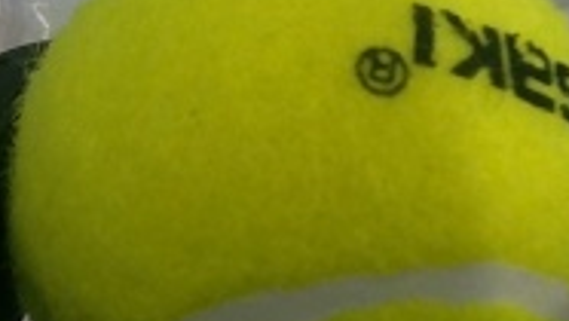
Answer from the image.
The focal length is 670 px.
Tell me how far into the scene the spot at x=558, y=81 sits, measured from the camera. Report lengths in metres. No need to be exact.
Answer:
around 0.07m
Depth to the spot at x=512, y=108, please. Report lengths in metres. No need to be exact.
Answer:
around 0.06m
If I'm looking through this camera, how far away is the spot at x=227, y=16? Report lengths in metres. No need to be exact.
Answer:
around 0.06m
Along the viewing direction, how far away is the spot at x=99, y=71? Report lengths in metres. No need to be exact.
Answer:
around 0.06m
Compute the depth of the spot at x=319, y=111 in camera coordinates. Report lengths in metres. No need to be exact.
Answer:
around 0.06m
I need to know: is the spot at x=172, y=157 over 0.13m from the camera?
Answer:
nope
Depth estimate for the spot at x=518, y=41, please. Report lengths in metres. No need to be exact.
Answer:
around 0.07m
